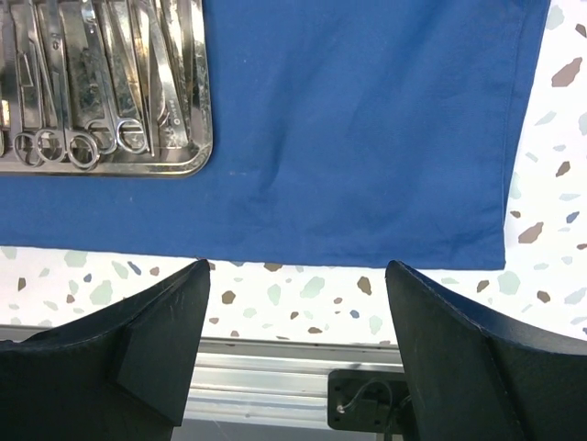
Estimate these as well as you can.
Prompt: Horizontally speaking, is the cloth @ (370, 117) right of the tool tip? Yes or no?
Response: yes

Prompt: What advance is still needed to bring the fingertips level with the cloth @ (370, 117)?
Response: approximately 5.8 inches

